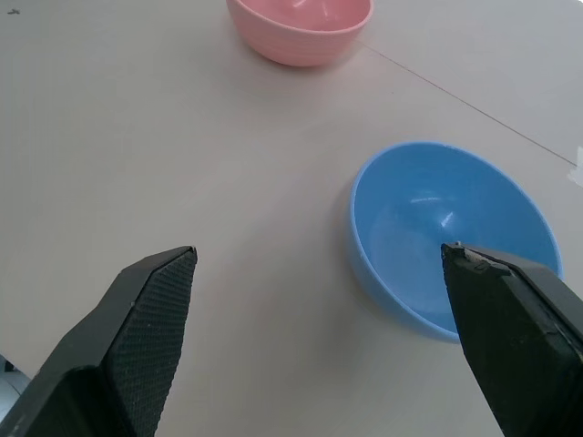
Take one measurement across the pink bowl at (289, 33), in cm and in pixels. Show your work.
Physical span ≈ 9.8 cm
Endpoints: (240, 33), (357, 33)
Span in pixels = 357 − 240 = 117 px
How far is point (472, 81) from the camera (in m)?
0.392
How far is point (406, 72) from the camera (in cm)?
37.7
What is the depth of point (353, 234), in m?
0.190
